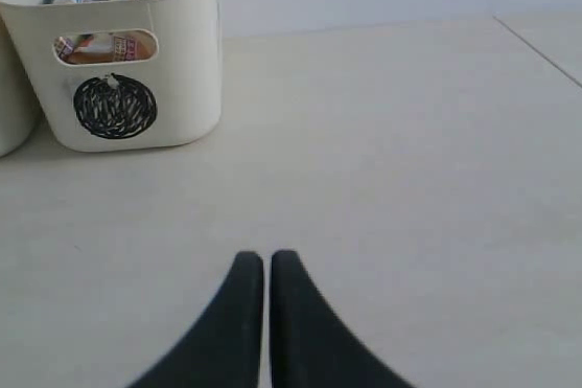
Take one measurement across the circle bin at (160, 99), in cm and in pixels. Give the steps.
Real size ≈ 16.1 cm
Opposite edges: (17, 47), (219, 31)
Size in pixels = sqrt((219 - 17)^2 + (47 - 31)^2) = 203 px
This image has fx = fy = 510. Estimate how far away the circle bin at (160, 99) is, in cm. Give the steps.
Depth = focal length * real size / size in pixels = 510 * 16.1 / 203 = 40.4 cm
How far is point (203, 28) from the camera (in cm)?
42.2
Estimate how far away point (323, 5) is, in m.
0.659
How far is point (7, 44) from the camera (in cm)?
44.3
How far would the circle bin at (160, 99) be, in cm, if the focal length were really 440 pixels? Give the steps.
Depth = focal length * real size / size in pixels = 440 * 16.1 / 203 = 34.9 cm
